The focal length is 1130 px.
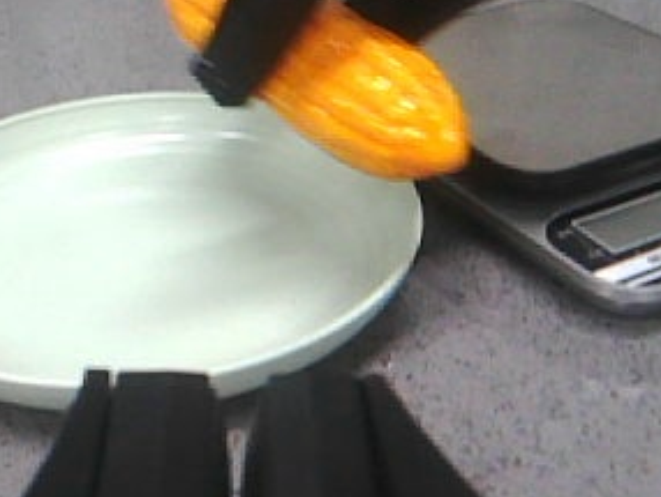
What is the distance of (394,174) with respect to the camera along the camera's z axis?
336 mm

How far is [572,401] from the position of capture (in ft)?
1.150

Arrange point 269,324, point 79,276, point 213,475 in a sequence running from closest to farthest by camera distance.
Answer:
1. point 213,475
2. point 269,324
3. point 79,276

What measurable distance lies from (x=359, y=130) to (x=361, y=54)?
0.075 feet

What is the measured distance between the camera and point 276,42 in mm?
321

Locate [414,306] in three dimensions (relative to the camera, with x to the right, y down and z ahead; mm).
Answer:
(29, 20, 391)

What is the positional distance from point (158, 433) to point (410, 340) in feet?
0.906

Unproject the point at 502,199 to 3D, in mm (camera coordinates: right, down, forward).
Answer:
(61, -17, 409)

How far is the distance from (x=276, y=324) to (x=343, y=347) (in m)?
0.023

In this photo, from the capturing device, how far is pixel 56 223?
0.429m

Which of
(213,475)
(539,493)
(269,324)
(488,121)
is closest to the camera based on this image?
(213,475)

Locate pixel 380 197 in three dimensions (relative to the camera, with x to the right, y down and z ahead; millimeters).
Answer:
(18, -19, 414)

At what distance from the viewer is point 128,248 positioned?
0.416 metres

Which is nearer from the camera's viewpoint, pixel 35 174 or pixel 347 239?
pixel 347 239

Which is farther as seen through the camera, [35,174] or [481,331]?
[35,174]

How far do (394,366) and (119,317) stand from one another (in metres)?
0.094

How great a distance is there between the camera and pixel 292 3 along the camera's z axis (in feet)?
1.033

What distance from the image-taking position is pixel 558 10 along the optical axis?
1.750ft

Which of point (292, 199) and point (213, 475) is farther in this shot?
point (292, 199)

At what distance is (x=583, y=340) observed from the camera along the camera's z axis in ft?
1.233

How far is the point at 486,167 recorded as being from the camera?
0.411 metres

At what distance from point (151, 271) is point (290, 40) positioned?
11.6 cm
